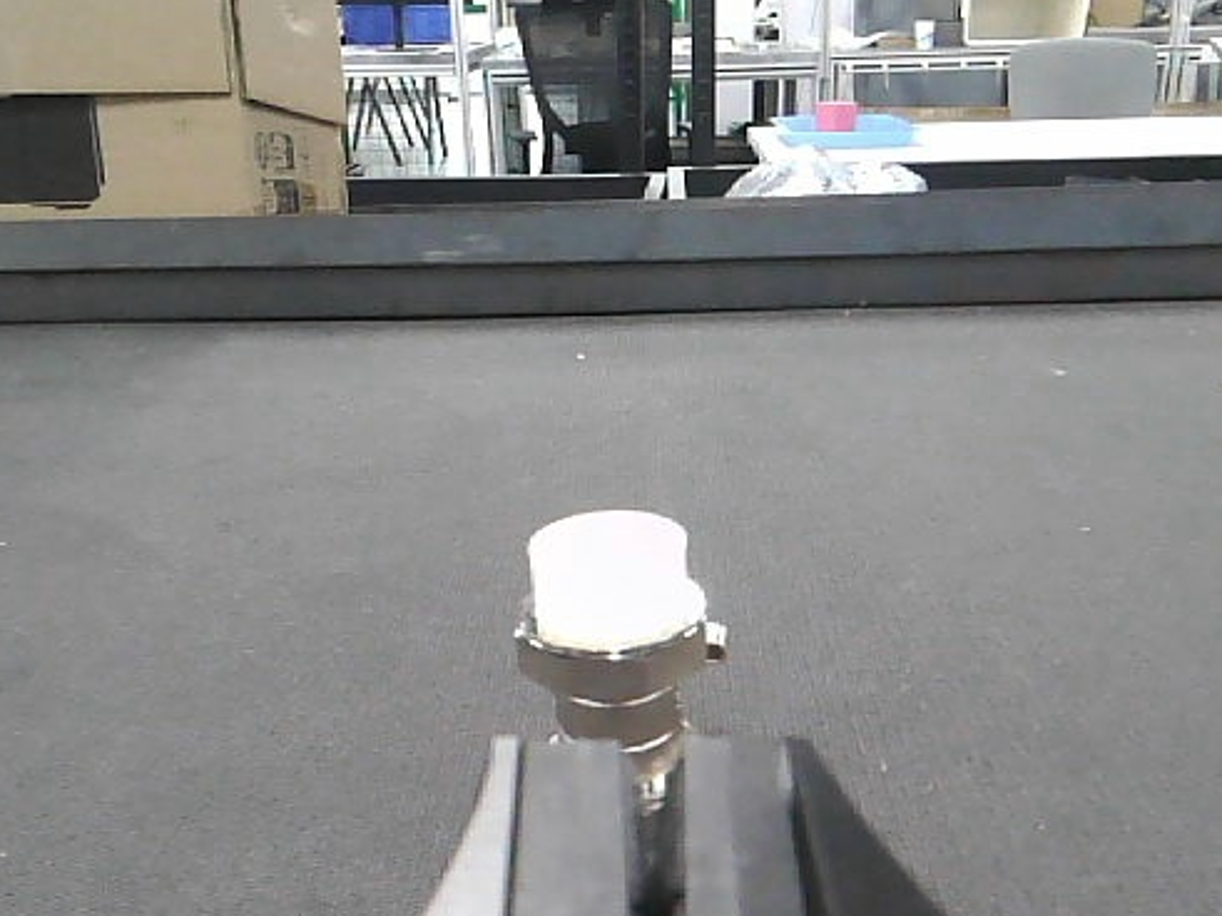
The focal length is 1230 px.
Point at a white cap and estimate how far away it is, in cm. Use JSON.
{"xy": [611, 586], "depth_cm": 29.8}
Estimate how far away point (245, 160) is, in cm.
89.9
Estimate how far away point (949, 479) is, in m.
0.61
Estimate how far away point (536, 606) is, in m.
0.30
